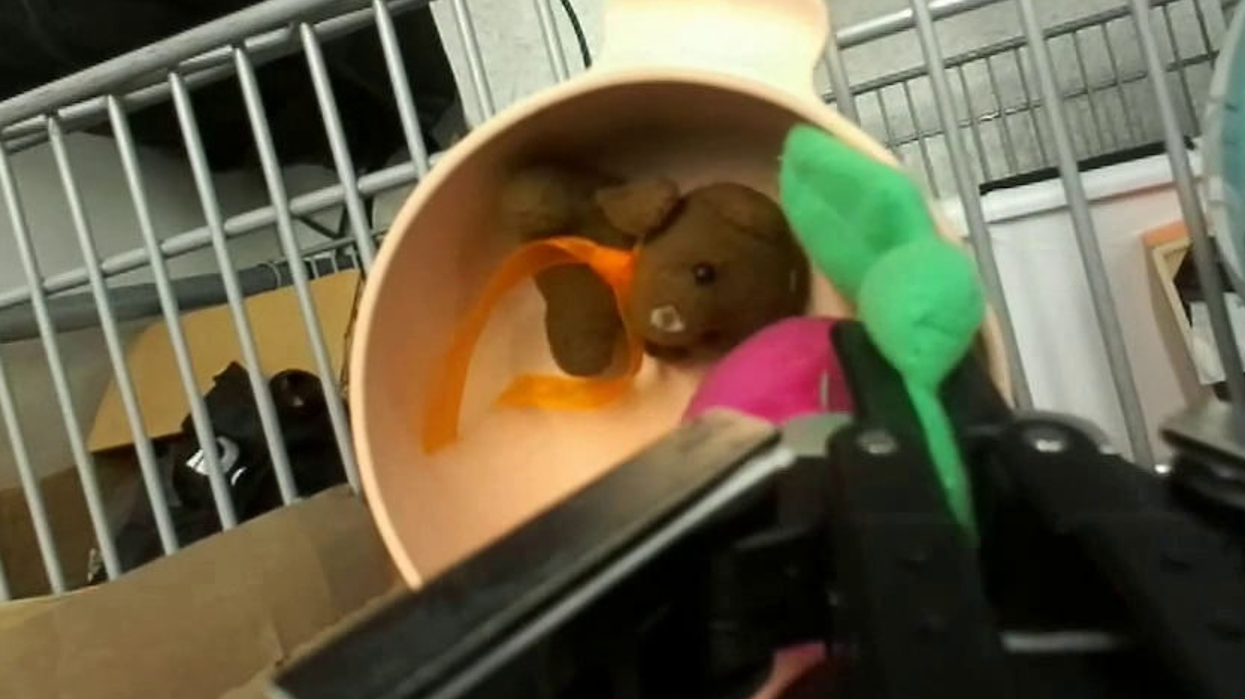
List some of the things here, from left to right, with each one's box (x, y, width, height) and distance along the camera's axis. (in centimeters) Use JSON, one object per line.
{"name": "brown cardboard box", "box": [87, 270, 273, 184], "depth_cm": 73.3}
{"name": "brown teddy bear", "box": [501, 166, 309, 210], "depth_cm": 20.1}

